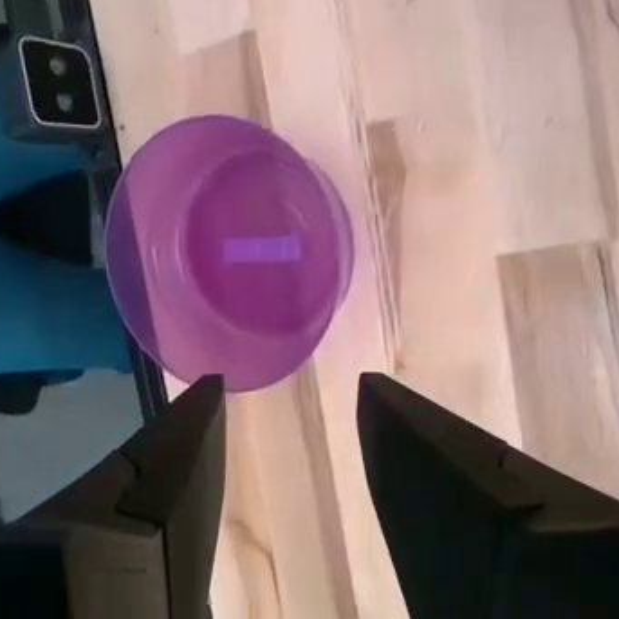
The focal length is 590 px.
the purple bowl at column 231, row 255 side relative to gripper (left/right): Left.
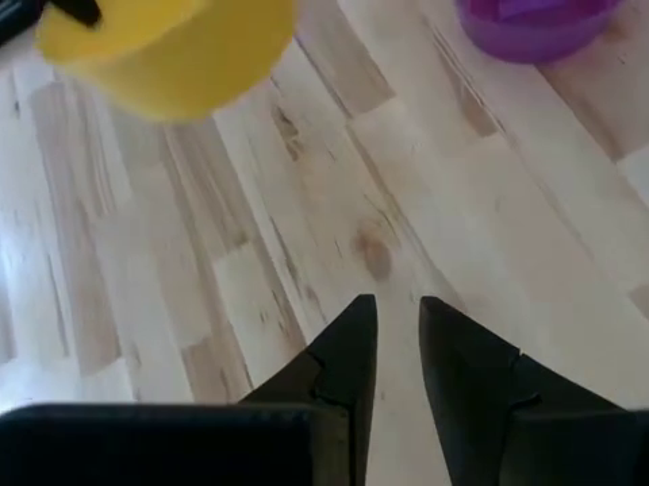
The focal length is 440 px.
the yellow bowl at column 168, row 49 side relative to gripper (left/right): Left.
